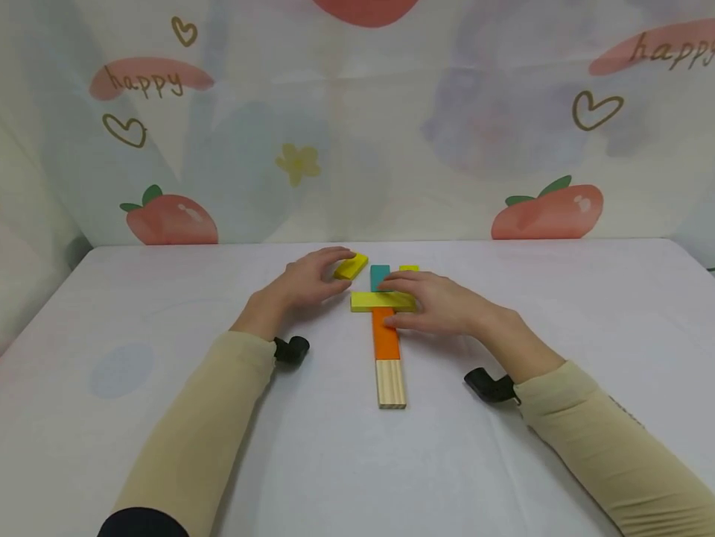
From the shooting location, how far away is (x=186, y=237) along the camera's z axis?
0.617m

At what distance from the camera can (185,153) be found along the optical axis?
49.9 centimetres

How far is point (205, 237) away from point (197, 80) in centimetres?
28.5

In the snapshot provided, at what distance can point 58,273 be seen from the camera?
0.561 meters

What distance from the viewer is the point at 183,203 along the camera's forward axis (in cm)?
56.9

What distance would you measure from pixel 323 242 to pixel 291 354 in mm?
255

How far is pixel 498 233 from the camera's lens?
613 millimetres

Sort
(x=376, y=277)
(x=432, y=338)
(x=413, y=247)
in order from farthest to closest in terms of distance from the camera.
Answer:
(x=413, y=247) > (x=376, y=277) > (x=432, y=338)

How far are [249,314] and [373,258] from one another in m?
0.245

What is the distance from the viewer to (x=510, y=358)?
1.195 ft

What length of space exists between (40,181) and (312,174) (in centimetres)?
43.9

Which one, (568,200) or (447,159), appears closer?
(447,159)

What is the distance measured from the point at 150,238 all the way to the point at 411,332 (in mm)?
486

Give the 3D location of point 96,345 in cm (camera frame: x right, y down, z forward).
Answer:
(-35.4, 11.6, 46.0)

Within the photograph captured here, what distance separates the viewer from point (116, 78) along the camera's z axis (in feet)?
1.377

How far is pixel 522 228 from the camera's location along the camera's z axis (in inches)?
23.91

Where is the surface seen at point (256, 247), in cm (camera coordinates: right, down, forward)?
(-17.9, -4.0, 62.1)

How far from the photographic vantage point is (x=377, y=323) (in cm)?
49.0

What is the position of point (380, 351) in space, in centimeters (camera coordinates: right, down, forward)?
(2.8, 11.5, 45.2)

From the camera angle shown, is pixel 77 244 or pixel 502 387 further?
pixel 77 244

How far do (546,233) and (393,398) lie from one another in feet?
1.342

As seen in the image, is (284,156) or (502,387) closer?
(502,387)

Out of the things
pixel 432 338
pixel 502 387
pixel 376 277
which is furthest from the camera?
pixel 376 277
